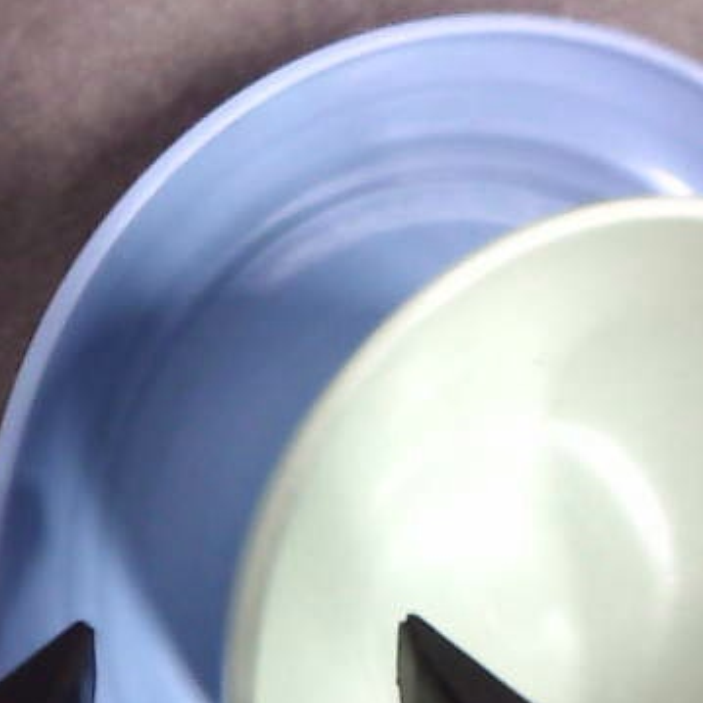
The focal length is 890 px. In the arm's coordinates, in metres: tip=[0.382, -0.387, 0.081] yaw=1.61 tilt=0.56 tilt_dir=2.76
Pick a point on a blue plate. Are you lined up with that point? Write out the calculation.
Blue plate: pixel (367, 165)
Going straight down, the gripper lands at: (256, 645)
Gap right in the picture: about 0.028 m
Gap up in the picture: about 0.084 m
Picture right, in the arm's axes = (cos(yaw), sin(yaw)) = (cos(1.61), sin(1.61)) = (-0.039, 0.999)
Picture up, in the arm's axes = (-sin(yaw), cos(yaw)) = (-0.999, -0.039)
Move = gap right * picture right + gap up * picture up = 0.028 * (-0.039, 0.999) + 0.084 * (-0.999, -0.039) = (-0.085, 0.025) m
Goal = tip + move = (0.382, -0.387) + (-0.085, 0.025) = (0.297, -0.362) m
Distance to move = sqrt((-0.085)^2 + 0.025^2) = 0.089 m
Lined up (within 0.02 m)? 0.089 >= 0.02, so no
